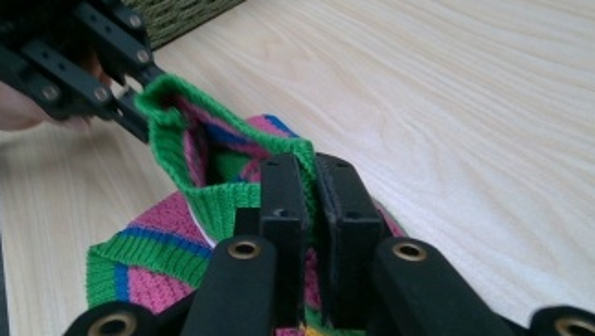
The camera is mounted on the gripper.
**Question:** Let me know whether the spot at pixel (x=13, y=147) is farther from the camera than 0.42 metres.
**Answer:** no

**Question:** What's the range from the camera to the spot at pixel (x=342, y=305)? No need to be exact.
**Answer:** about 0.08 metres

**Question:** Which is farther out, the spot at pixel (x=338, y=30) or the spot at pixel (x=366, y=114)?
**Answer:** the spot at pixel (x=338, y=30)

